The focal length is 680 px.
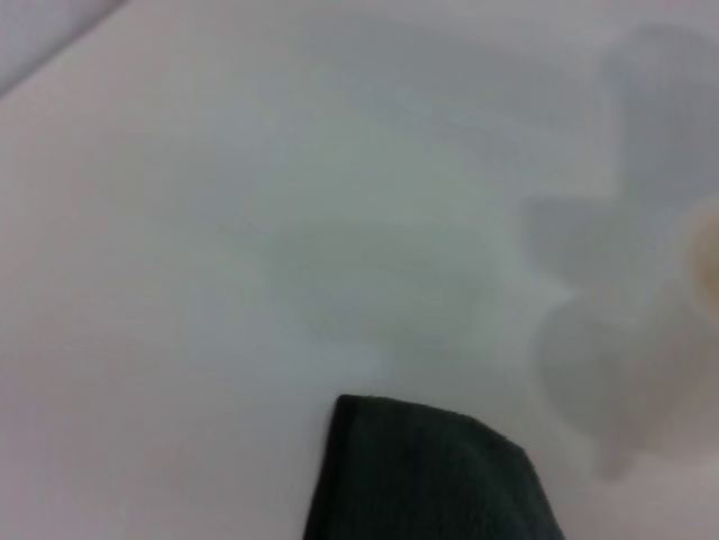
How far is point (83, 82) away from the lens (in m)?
0.360

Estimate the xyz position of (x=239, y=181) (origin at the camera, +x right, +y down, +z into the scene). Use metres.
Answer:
(-0.053, -0.043, 0.324)

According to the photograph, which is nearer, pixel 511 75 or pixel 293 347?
pixel 293 347

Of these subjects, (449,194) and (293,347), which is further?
(449,194)

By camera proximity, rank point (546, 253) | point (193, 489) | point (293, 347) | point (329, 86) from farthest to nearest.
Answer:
point (329, 86), point (546, 253), point (293, 347), point (193, 489)

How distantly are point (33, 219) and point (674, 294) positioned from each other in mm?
281

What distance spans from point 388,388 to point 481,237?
0.093 metres

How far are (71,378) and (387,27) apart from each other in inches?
10.93

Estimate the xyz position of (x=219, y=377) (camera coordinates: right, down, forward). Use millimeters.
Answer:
(-50, 39, 259)

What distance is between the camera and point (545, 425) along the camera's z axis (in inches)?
10.13

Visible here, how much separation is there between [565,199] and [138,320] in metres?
0.206

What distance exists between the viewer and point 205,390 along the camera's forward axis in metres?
0.255

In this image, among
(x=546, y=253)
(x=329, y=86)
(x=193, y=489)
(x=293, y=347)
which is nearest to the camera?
(x=193, y=489)

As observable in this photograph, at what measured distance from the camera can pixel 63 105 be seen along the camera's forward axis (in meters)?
0.348

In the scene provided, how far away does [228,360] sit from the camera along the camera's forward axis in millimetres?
263

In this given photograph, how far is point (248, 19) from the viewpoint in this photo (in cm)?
40.9

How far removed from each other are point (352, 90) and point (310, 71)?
28 mm

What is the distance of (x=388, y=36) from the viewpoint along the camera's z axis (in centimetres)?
41.0

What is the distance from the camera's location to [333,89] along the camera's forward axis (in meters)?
0.375

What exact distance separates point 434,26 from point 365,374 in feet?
0.822

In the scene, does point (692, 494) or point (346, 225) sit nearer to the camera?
point (692, 494)

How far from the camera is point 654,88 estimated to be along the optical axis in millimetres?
399

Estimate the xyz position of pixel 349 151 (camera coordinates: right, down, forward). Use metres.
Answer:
(-0.001, -0.061, 0.345)
